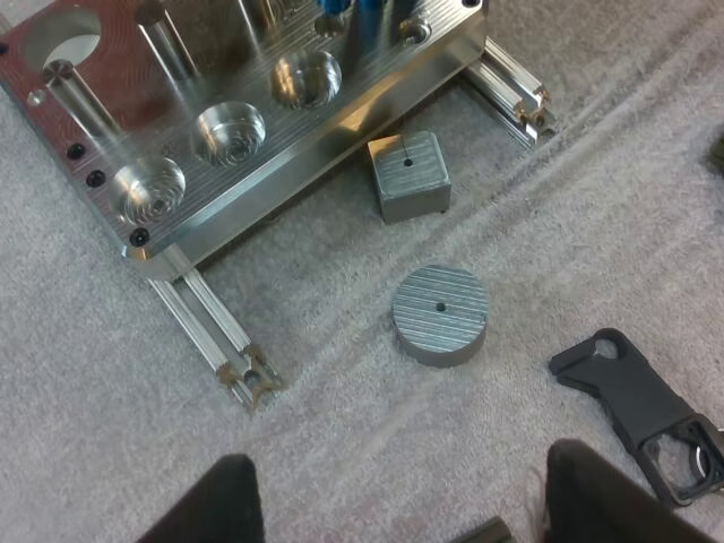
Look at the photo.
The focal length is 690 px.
**From the camera's view, to reach the small square block near <411, 172>, which way must the black bracket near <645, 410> travel horizontally?**
left

**Is the small square block near <411, 172> narrow enough to go between the gripper's fingers at their full opening of 100 mm? (Y/N)**
Y

**For the black bracket to end up at the round metal disc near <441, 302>, does it shift right or left?**
left

**Is the round metal disc less than 20 mm wide from edge to edge? (Y/N)**
N

